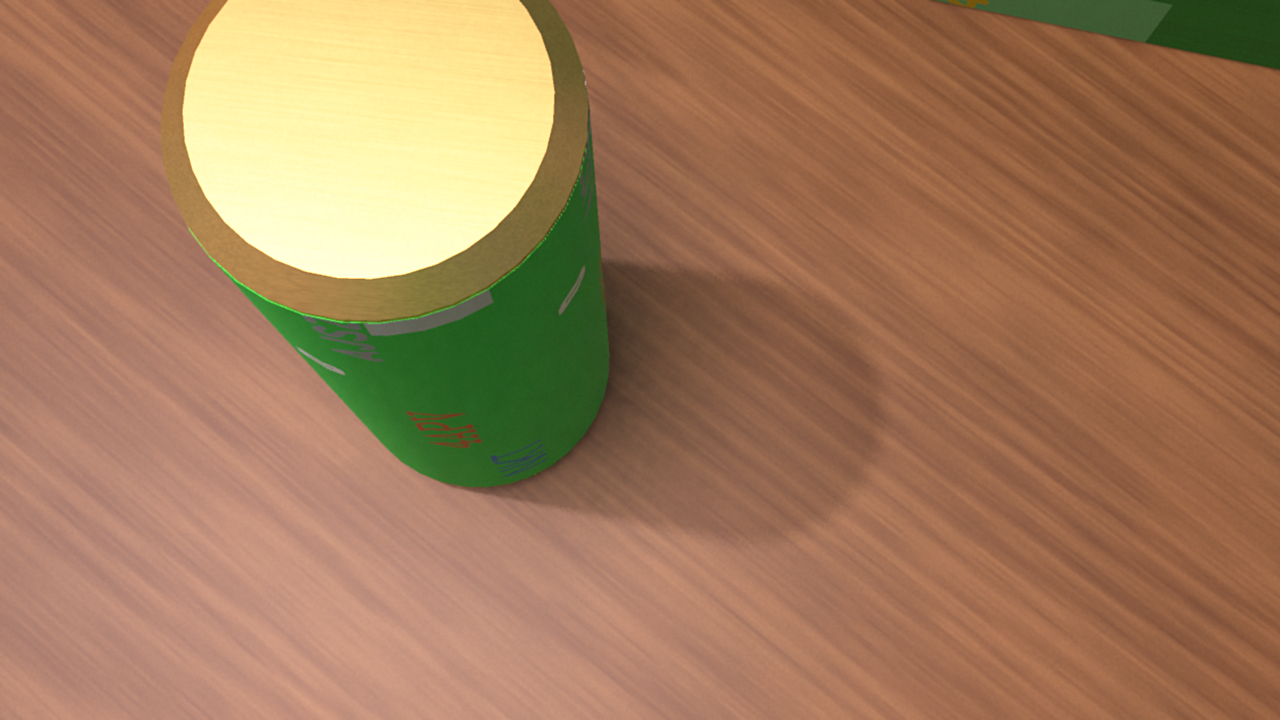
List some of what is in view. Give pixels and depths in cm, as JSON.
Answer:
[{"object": "can", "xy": [406, 213], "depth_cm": 17.1}]

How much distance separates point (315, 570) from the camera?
29.4 centimetres

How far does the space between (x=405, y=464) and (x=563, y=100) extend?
0.135 metres

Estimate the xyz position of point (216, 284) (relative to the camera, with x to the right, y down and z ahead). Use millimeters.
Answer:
(-91, -16, 308)

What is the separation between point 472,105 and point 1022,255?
171 mm

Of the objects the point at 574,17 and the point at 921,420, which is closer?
the point at 921,420

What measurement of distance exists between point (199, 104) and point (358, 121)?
0.064 feet

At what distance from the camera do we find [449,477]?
284mm

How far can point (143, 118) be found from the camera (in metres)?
0.318

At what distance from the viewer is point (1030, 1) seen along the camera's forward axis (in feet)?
1.036

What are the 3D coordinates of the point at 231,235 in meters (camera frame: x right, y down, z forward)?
(-0.049, -0.015, 0.171)

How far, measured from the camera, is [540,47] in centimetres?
17.6

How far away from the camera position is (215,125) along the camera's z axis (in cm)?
17.3

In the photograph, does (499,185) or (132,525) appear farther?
(132,525)

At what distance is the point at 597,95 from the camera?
0.319 metres

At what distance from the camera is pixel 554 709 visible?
28.7cm

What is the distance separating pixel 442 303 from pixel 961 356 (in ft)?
0.531

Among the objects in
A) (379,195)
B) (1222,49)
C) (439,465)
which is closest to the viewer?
(379,195)
